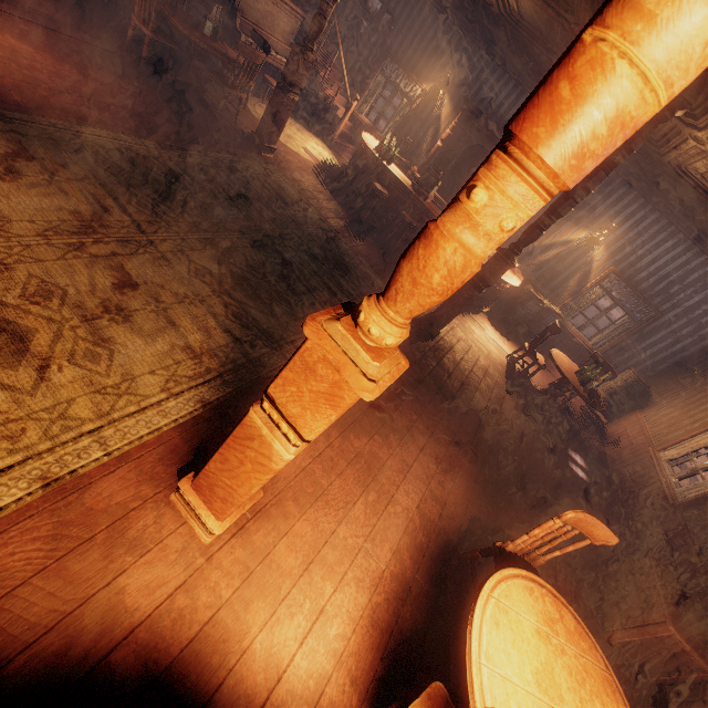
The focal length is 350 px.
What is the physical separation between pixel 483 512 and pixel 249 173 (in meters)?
5.73

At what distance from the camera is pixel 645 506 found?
5.64 m

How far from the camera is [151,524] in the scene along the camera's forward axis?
6.60 feet

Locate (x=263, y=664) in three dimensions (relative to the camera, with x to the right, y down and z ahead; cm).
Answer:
(-49, 169, 193)

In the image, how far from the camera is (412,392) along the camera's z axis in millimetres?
4484

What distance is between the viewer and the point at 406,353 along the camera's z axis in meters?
5.02

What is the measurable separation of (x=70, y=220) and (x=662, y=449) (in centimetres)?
903

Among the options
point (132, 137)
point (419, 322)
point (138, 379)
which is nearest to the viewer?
point (138, 379)

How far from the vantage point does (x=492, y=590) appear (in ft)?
7.02

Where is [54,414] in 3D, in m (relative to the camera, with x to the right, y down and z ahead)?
(-1.73, 0.35, 2.04)

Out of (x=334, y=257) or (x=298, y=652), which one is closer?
(x=298, y=652)

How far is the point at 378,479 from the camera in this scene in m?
3.24

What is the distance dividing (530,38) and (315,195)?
446 cm

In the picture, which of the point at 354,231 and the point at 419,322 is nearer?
the point at 419,322

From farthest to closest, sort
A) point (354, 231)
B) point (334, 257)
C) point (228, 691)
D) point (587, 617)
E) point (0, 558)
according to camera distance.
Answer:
point (354, 231)
point (334, 257)
point (587, 617)
point (228, 691)
point (0, 558)

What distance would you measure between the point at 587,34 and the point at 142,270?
129 inches

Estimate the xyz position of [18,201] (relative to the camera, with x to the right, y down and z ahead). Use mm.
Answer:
(-2617, -1186, 2760)

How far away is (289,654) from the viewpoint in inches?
79.6

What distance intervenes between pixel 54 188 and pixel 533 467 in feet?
21.0

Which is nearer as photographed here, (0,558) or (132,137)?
(0,558)

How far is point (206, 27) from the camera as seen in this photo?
19.3 feet

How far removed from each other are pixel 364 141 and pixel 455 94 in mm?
3294

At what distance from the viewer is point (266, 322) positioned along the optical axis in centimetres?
358
